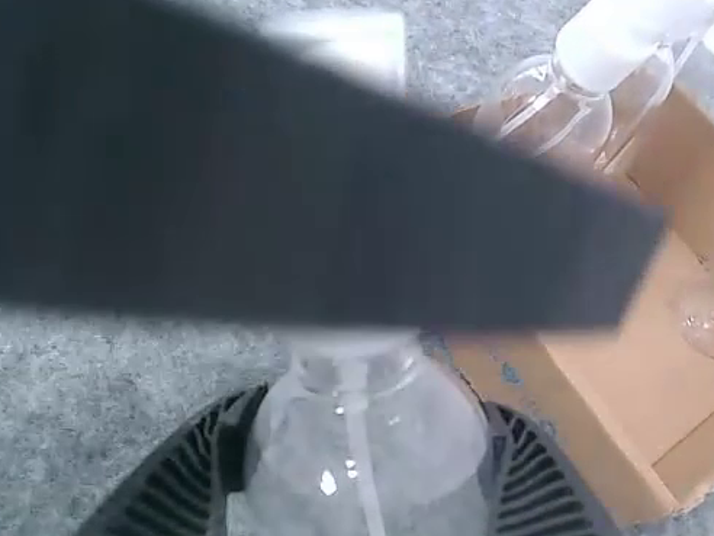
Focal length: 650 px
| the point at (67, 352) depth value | 23 centimeters |
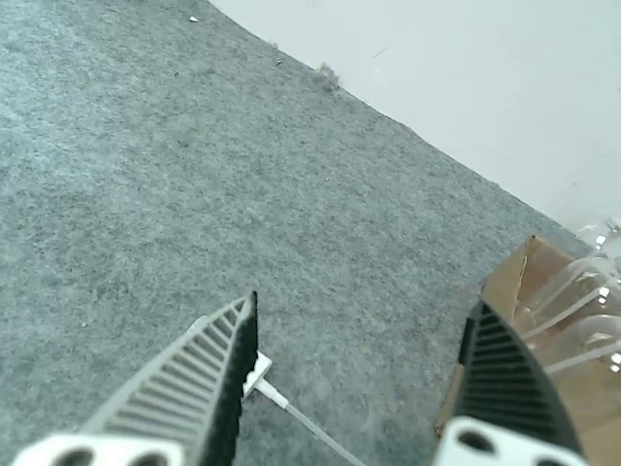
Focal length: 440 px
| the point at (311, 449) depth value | 19 centimeters |
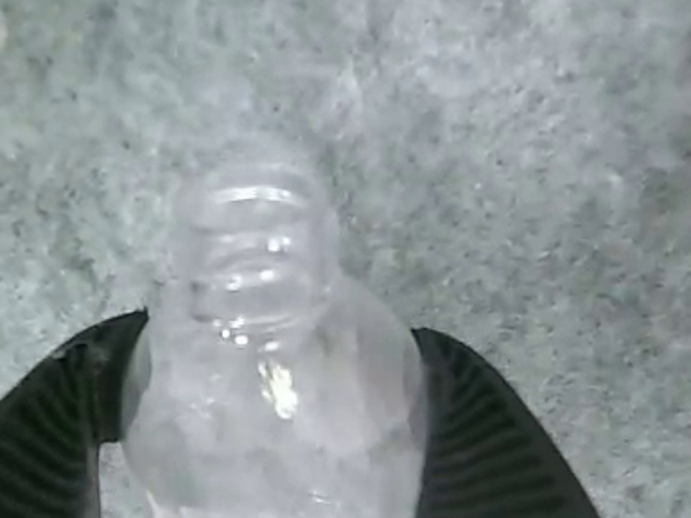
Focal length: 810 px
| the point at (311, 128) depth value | 13 centimeters |
